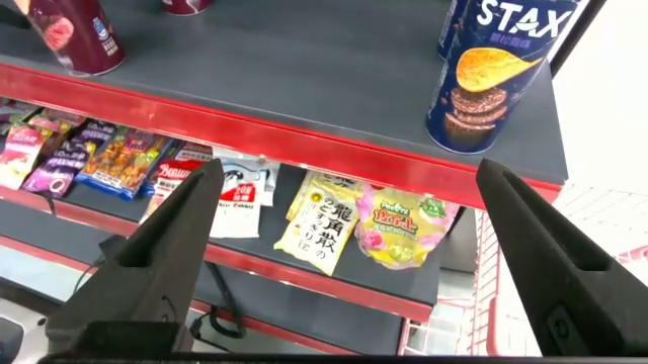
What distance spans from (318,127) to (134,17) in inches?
12.90

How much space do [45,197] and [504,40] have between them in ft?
3.121

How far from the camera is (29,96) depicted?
388mm

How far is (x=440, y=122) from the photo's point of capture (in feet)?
0.940

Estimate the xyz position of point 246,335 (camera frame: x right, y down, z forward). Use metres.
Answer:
(-0.236, 0.482, 1.040)

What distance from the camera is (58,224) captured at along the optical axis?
117.1cm

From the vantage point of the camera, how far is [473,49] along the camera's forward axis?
22.7 centimetres

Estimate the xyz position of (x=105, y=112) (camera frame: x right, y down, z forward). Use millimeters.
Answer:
(-241, -78, 368)

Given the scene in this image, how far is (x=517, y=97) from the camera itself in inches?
9.69

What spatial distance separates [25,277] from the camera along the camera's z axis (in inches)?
45.38

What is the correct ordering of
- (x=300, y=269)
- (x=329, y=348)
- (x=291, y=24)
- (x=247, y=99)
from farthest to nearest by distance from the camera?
(x=329, y=348) > (x=300, y=269) > (x=291, y=24) > (x=247, y=99)

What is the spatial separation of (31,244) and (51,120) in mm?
540

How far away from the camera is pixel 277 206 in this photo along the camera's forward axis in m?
0.748

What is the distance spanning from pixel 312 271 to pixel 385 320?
1.476 ft

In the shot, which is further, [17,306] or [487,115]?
[17,306]

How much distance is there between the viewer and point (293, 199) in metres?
0.757

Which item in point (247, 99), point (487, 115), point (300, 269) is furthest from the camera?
point (300, 269)

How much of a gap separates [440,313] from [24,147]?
124.6cm

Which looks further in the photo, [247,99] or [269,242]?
[269,242]

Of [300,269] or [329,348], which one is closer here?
[300,269]

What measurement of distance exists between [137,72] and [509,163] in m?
0.390

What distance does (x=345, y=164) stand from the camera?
0.320m

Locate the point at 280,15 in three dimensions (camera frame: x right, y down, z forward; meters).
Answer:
(-0.055, -0.225, 0.446)
